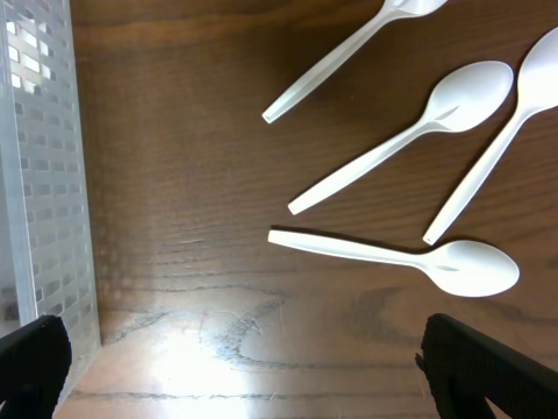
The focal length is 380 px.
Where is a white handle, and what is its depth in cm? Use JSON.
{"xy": [347, 175], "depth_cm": 25.0}
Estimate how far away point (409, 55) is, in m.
0.244
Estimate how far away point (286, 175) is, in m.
0.254
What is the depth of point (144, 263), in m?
0.265
